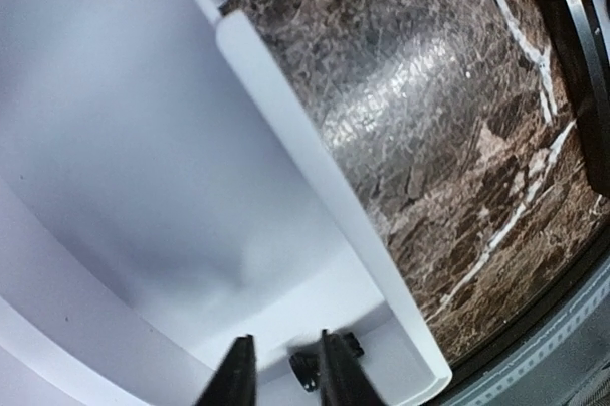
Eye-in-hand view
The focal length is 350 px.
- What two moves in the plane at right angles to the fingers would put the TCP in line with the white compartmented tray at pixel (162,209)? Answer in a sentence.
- Move 3.6 cm left and 3.7 cm up.
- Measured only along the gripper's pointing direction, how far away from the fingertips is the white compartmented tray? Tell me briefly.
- Around 1.8 cm to go.
